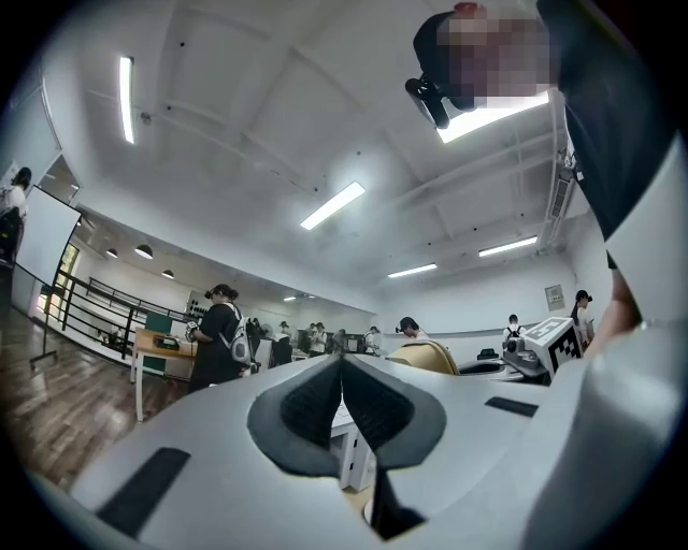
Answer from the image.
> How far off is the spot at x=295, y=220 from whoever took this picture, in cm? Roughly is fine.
360 cm
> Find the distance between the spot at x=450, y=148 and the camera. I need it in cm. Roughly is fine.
177 cm
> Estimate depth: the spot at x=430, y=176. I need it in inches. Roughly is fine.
89 in
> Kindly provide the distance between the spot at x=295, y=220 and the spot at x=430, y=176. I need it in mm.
2914 mm
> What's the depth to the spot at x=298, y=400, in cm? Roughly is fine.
7 cm
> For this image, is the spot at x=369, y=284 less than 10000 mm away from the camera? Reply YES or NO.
YES
